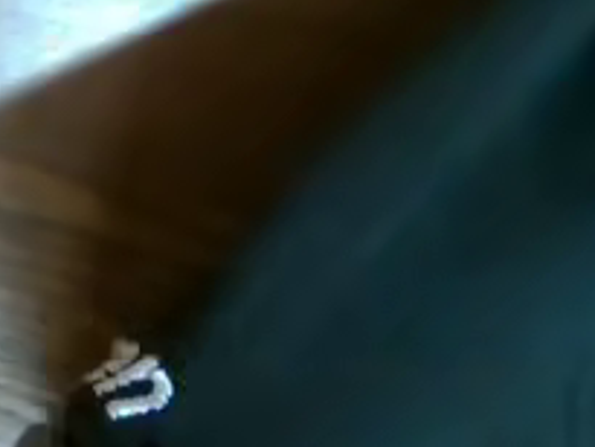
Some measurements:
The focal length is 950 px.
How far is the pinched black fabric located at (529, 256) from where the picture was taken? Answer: 26.2 cm
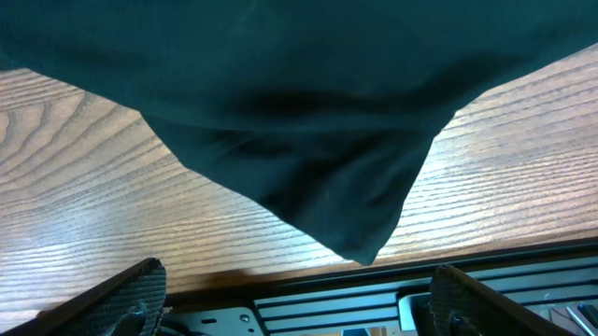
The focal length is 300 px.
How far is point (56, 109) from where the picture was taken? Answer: 21.3 cm
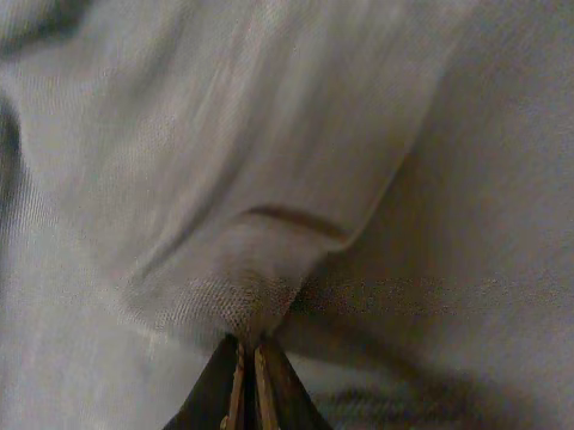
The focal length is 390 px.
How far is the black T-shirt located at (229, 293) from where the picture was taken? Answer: 10.3 cm
